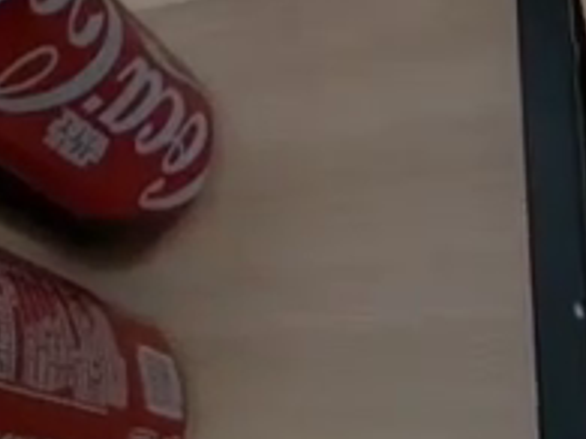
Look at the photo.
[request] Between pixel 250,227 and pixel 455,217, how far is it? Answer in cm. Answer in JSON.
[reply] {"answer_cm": 5.5}
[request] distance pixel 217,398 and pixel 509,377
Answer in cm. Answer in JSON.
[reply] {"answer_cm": 7.4}
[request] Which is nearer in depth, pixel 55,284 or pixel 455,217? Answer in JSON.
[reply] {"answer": "pixel 55,284"}
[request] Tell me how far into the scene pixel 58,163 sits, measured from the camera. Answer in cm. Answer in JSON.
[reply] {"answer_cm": 20.9}
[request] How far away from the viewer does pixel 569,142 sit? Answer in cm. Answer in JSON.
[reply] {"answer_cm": 20.8}
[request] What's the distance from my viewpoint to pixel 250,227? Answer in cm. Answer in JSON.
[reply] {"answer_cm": 26.5}
